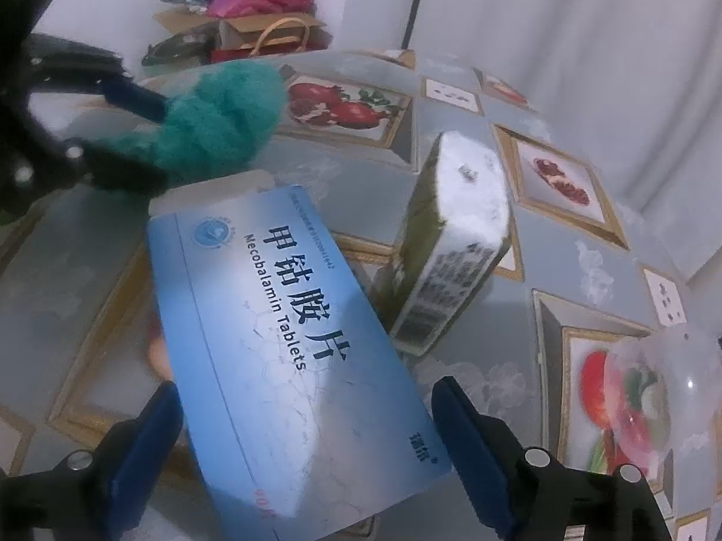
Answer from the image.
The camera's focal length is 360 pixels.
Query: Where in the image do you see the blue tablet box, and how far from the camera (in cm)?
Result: (289, 371), 11 cm
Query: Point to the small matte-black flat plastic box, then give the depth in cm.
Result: not in the image
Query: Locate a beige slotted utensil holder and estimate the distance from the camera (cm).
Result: beige slotted utensil holder not found
